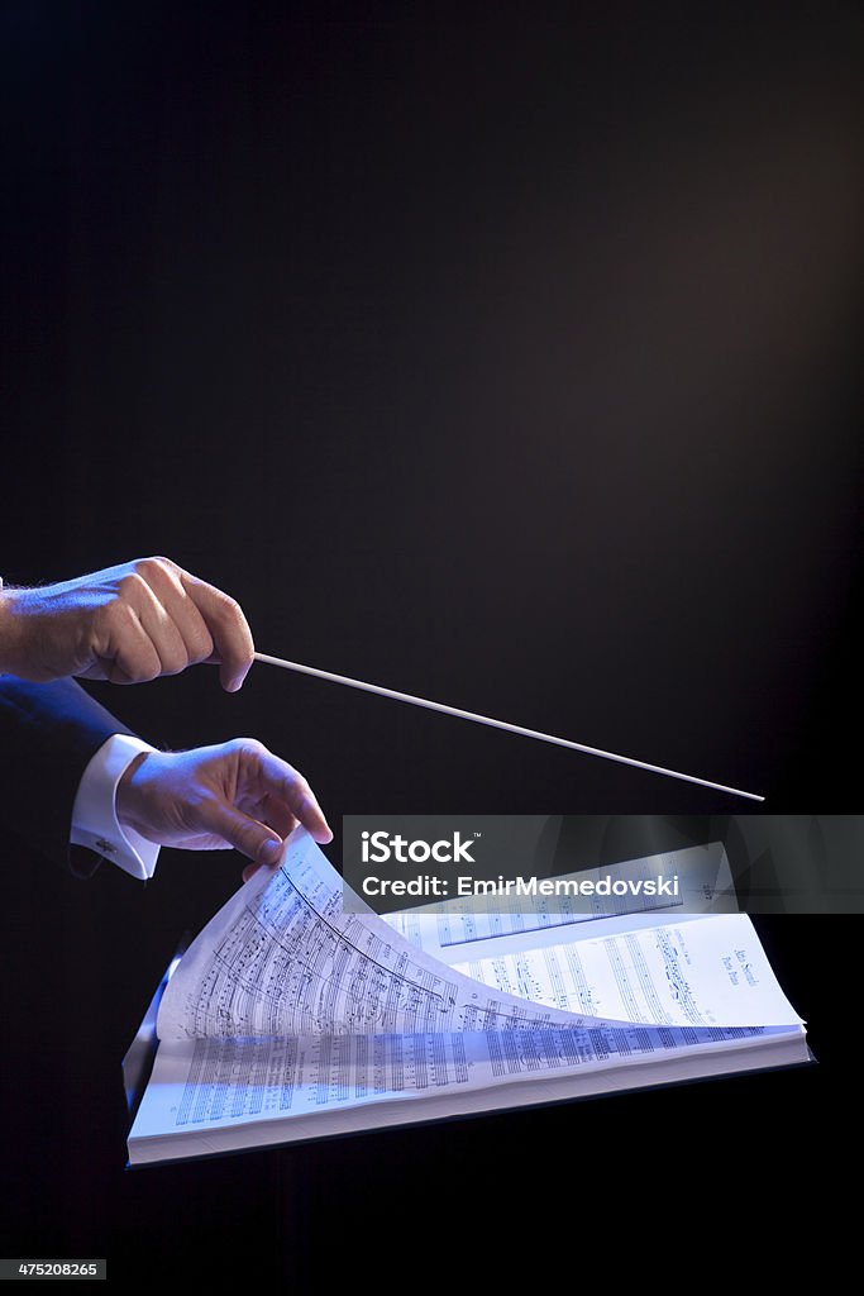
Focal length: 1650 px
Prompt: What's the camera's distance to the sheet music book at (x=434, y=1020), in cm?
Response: about 86.0 centimeters

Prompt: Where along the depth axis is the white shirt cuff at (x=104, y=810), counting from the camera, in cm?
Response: about 101.1 centimeters

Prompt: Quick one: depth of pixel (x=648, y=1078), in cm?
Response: about 81.7 centimeters

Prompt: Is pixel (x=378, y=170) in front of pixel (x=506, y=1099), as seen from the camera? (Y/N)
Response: N

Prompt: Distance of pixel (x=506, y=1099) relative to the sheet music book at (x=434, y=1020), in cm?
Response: about 6.7 centimeters

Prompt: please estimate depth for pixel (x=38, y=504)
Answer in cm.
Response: about 134.5 centimeters

